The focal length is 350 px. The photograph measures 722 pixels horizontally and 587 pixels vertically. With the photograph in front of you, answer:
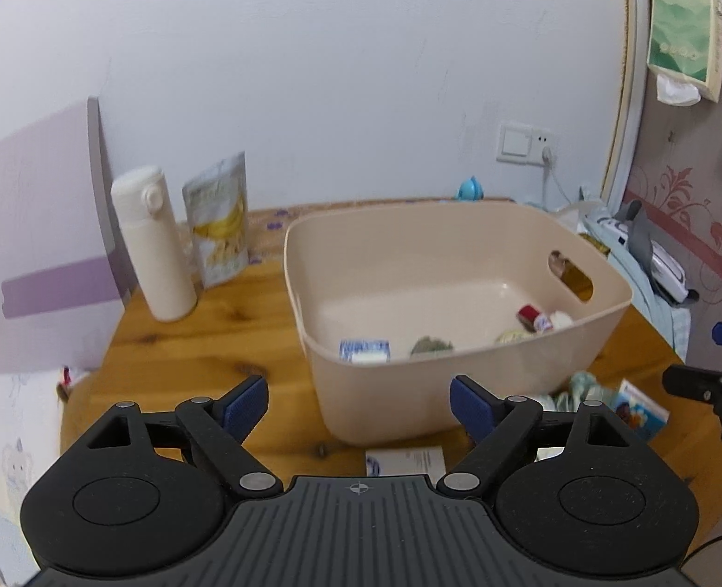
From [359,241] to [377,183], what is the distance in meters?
0.34

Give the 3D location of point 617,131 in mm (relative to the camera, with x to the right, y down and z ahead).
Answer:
(687, -436, 662)

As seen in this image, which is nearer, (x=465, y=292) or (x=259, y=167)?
(x=465, y=292)

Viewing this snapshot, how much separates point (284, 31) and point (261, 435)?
1.939ft

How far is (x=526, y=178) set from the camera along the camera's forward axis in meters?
0.72

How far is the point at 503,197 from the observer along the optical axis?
0.73m

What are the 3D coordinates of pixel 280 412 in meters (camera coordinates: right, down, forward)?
(-0.072, 0.105, 0.291)

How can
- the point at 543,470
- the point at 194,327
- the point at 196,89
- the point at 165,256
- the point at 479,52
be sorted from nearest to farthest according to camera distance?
1. the point at 543,470
2. the point at 165,256
3. the point at 194,327
4. the point at 196,89
5. the point at 479,52

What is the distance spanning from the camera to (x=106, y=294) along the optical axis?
0.53 meters

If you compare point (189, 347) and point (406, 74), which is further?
point (406, 74)

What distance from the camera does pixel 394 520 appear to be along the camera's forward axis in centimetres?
5.0

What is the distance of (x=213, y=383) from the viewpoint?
1.025 ft

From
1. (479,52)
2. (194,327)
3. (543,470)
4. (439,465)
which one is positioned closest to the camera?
(543,470)

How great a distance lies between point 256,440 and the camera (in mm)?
265

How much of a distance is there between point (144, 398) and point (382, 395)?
24.9 centimetres

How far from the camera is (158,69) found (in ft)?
1.41

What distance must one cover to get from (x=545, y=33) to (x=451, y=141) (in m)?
0.36

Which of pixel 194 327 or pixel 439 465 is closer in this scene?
pixel 439 465

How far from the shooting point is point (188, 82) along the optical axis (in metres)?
0.46

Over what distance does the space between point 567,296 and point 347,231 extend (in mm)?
255

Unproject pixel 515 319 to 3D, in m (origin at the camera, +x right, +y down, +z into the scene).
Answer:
(0.186, 0.031, 0.388)

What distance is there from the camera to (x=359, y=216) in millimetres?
347

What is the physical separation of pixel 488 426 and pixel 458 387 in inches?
1.08
